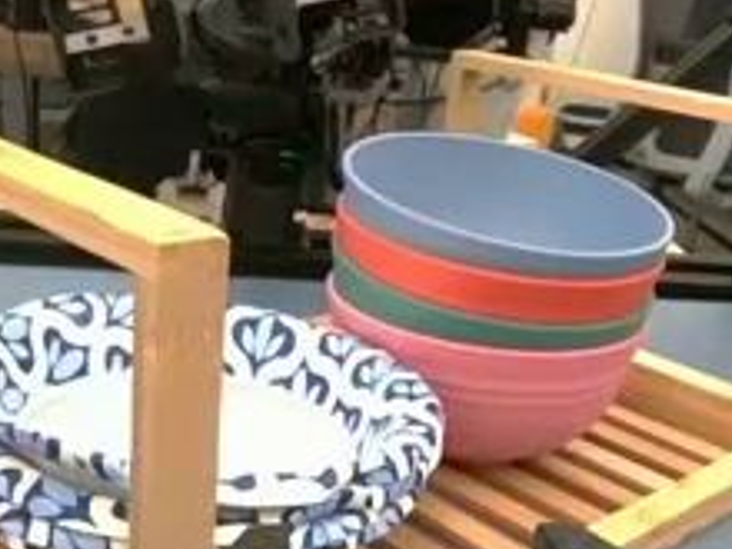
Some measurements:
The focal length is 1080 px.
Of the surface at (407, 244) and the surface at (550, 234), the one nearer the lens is the surface at (407, 244).
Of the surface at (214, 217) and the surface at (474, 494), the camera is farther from the surface at (214, 217).
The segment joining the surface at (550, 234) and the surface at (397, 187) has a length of 8 cm.
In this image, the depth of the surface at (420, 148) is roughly 54 cm.
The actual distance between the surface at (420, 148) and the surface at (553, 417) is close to 15 cm.
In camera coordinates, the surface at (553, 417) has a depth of 48 cm.
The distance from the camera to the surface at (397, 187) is 53 cm.
